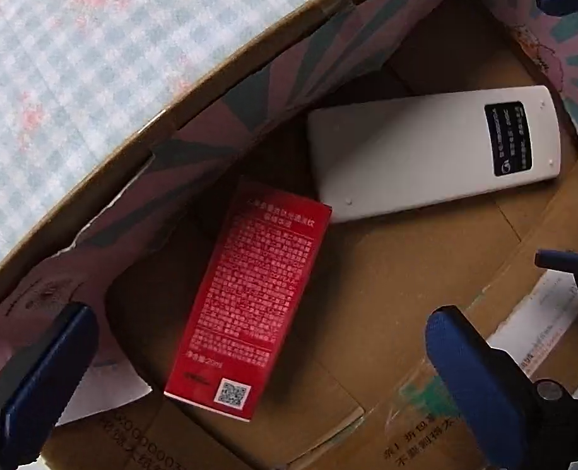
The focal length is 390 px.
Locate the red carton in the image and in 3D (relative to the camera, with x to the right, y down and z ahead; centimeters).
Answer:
[250, 290], at (-1.6, 2.4, 16.4)

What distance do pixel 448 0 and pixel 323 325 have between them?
0.671 feet

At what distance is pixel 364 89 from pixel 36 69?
19.5cm

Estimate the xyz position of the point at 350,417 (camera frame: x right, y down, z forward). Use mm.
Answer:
(35, 102, 198)

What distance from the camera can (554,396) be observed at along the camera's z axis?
6.8 cm

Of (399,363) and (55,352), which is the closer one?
(55,352)

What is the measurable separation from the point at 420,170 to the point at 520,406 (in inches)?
5.23

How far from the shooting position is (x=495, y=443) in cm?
7.1

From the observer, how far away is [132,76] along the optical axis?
0.189 meters

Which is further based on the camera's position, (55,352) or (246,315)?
(246,315)

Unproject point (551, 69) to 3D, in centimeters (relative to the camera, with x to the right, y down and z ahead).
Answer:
(16.4, -9.7, 18.3)

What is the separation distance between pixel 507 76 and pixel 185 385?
0.798ft

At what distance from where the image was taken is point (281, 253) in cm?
16.5

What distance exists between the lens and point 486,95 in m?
0.178

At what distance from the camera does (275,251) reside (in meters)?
0.165

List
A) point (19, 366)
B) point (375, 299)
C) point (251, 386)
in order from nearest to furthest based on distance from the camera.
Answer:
1. point (19, 366)
2. point (251, 386)
3. point (375, 299)

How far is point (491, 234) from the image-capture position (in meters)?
0.198

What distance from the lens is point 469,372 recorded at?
88 mm

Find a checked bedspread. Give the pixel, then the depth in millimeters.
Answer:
(12, 32), 180 millimeters
